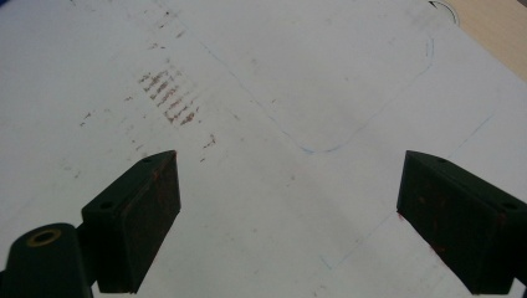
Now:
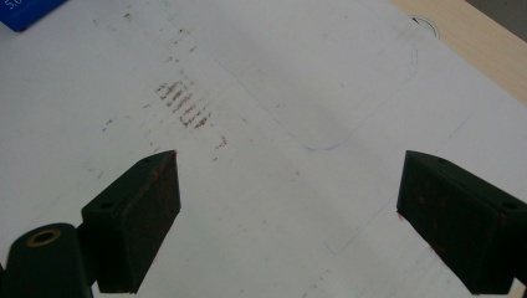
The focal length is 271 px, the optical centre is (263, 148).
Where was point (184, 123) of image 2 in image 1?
[169, 119]
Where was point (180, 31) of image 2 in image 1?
[167, 14]
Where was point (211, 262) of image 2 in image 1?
[196, 273]
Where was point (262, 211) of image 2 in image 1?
[253, 219]
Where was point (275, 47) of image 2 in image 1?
[272, 34]
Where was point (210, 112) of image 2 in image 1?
[198, 107]
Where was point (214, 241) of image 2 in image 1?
[199, 250]
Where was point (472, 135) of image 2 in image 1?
[491, 139]
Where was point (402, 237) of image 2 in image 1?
[406, 252]
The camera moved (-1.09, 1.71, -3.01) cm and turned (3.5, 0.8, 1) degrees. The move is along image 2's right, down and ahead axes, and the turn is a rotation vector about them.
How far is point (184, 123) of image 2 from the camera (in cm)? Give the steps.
Same point in image 1: (169, 119)
Lens distortion: small
Corrected for the turn = (169, 119) rotated by (-3.5, -0.8, -1) degrees = (165, 137)
Parallax in x = 165 - 184 = -19 px
Pixels from centre = 165 - 263 = -98 px
Depth = (focal length * move right - pixels from centre * move ahead) / parallax = (271 * (-1.09) - (-98) * (-3.01)) / (-19) = (-295.39 - 294.98) / (-19) = -590.37 / (-19) = 31.1 cm
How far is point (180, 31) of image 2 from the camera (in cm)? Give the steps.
Same point in image 1: (167, 14)
Lens distortion: small
Corrected for the turn = (167, 14) rotated by (-3.5, -0.8, -1) degrees = (163, 35)
Parallax in x = 163 - 180 = -17 px
Pixels from centre = 163 - 263 = -100 px
Depth = (focal length * move right - pixels from centre * move ahead) / parallax = (271 * (-1.09) - (-100) * (-3.01)) / (-17) = (-295.39 - 301) / (-17) = -596.39 / (-17) = 35.1 cm
